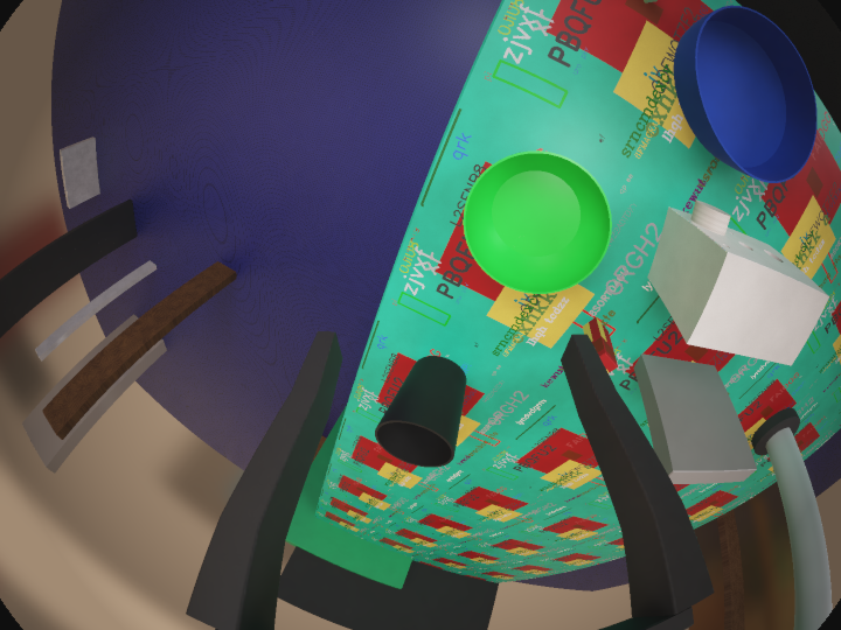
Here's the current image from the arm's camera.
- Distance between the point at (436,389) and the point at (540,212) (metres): 0.178
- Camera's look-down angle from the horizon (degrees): 52
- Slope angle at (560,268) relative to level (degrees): 57
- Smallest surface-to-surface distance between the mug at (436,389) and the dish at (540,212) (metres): 0.119
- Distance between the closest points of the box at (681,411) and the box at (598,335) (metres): 0.049
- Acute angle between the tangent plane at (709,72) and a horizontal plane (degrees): 0
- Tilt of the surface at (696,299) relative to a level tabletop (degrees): 90
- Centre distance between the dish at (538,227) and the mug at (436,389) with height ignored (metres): 0.204
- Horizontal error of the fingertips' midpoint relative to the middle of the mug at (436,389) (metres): 0.188
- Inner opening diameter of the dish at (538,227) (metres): 0.099
